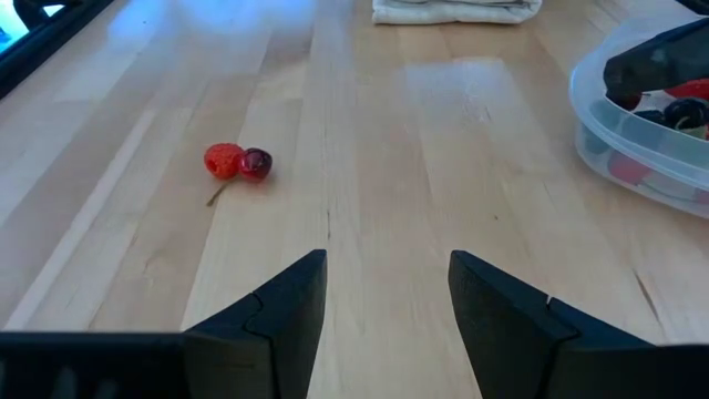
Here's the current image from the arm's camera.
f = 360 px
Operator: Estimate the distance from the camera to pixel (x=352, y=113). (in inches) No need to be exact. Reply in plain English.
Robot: As far as I can tell, pixel (x=352, y=113) is 11 inches from the camera.
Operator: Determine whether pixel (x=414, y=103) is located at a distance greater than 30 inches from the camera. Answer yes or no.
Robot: No
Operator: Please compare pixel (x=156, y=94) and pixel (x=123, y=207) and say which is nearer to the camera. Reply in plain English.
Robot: When pixel (x=156, y=94) and pixel (x=123, y=207) are compared by distance to the camera, the closer is pixel (x=123, y=207).
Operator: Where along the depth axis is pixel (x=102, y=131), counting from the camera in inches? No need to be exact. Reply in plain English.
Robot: Pixel (x=102, y=131) has a depth from the camera of 11 inches.
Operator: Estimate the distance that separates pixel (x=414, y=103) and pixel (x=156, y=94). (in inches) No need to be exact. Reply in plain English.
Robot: Pixel (x=156, y=94) lies at a distance from pixel (x=414, y=103) of about 9 inches.
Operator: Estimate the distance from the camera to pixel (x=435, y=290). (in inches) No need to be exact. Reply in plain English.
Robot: From the lens, pixel (x=435, y=290) is about 7 inches away.
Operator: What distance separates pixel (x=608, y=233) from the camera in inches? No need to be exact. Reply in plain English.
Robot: From where the picture was taken, pixel (x=608, y=233) is about 8 inches away.
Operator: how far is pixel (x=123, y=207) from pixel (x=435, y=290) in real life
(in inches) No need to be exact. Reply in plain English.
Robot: Taking depth into account, pixel (x=435, y=290) and pixel (x=123, y=207) are 8 inches apart.
